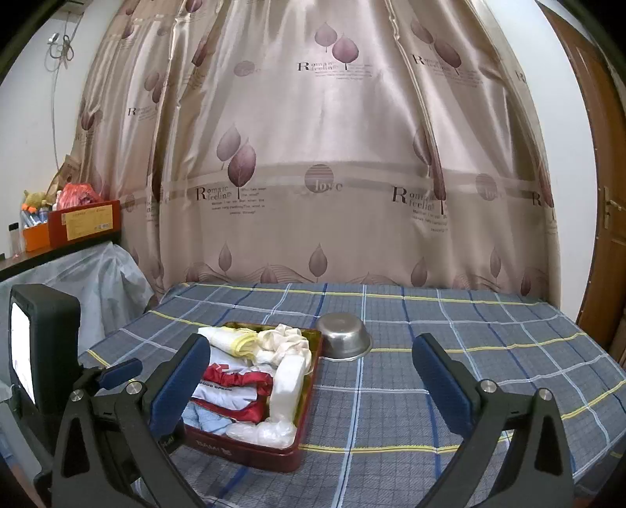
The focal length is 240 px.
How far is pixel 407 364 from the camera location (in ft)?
1.18

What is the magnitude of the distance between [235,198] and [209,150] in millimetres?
196

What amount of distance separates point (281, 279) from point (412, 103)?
2.103 ft

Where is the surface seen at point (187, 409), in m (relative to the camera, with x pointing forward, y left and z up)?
(0.211, 0.140, -0.163)

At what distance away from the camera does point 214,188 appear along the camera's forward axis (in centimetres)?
66.9

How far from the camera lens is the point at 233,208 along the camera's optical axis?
0.68 meters

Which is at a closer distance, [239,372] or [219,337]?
[239,372]

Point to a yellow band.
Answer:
(227, 338)

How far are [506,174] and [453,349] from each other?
53.0cm

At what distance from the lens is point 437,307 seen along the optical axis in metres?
0.55

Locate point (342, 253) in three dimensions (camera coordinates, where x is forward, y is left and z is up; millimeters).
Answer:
(655, -85, 34)

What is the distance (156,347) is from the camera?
38.2 centimetres

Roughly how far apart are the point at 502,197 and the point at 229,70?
97.0 centimetres

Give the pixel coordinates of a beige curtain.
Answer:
[313, 156]

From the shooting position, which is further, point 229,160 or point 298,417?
point 229,160

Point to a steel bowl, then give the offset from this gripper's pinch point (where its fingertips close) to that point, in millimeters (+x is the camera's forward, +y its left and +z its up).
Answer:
(344,338), offset (269, -56, -89)

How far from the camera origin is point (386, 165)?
1.870ft

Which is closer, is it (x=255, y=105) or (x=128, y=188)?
(x=255, y=105)

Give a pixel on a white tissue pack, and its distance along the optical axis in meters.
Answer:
[288, 387], 0.231 meters

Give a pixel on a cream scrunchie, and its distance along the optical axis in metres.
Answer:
[282,340], 0.329 metres

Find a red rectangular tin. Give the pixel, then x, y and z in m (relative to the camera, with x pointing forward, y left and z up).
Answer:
(250, 453), at (0.177, 0.059, -0.185)

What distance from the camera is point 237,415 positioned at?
0.23m

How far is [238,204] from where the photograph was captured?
26.37 inches
